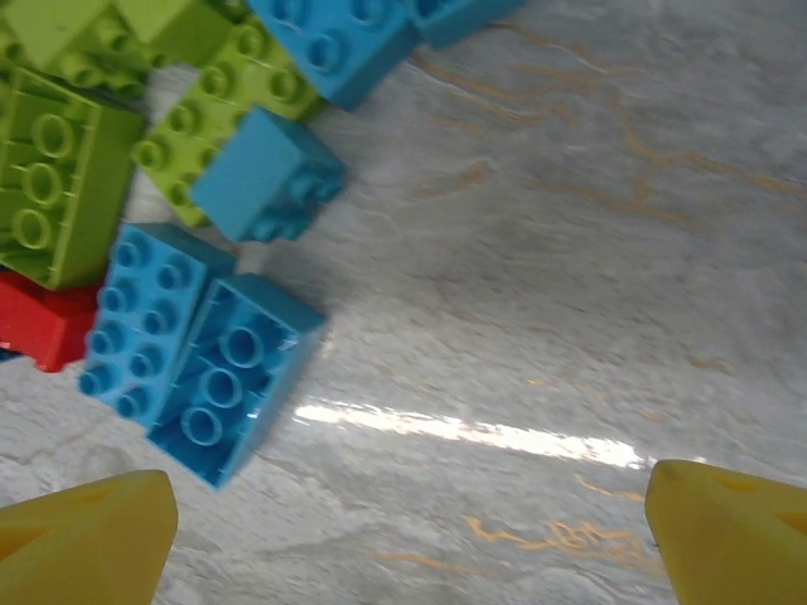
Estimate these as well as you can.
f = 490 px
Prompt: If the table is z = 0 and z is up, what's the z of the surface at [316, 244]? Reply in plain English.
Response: Measured up from the table, the surface at [316, 244] is at 0.0 centimeters.

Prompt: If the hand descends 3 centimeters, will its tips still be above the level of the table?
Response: yes

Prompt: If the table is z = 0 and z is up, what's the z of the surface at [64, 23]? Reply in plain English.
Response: Relative to the table, the height of the surface at [64, 23] is 3.1 centimeters.

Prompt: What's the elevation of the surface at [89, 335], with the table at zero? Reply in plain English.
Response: The surface at [89, 335] is 2.5 centimeters above the table.

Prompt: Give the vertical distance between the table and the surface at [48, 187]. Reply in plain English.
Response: Measured up from the table, the surface at [48, 187] is at 1.8 centimeters.

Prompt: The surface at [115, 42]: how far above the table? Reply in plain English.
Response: Relative to the table, the height of the surface at [115, 42] is 2.3 centimeters.

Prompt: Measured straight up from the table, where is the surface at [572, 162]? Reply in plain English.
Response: Relative to the table, the height of the surface at [572, 162] is 0.0 centimeters.

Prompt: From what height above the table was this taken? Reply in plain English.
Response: The camera is 15.2 centimeters above the table.

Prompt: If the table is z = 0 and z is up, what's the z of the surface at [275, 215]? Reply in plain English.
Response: Relative to the table, the height of the surface at [275, 215] is 2.5 centimeters.

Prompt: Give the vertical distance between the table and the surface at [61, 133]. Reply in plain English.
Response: Measured up from the table, the surface at [61, 133] is at 1.7 centimeters.

